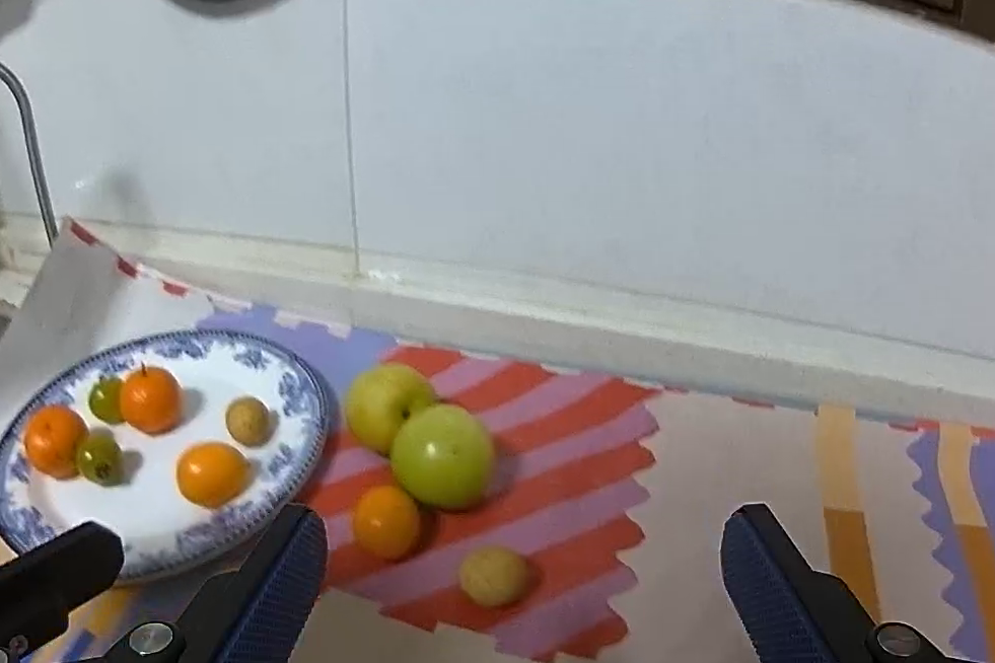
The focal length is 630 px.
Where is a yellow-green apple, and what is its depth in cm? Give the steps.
Location: (389, 404)
Endpoints: (353, 436), (414, 369)
Size in the image = sqrt((414 - 353)^2 + (436 - 369)^2) = 91 px
Real size: about 4.7 cm
Distance from the camera = focal length * real size / size in the image = 630 * 4.7 / 91 = 32.5 cm
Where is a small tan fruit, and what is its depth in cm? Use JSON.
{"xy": [247, 420], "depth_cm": 31.5}
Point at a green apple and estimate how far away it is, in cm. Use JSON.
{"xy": [442, 455], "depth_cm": 27.8}
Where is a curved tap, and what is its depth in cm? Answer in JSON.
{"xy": [27, 117], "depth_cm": 31.2}
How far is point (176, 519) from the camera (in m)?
0.27
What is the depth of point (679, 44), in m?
0.29
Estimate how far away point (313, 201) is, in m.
0.40
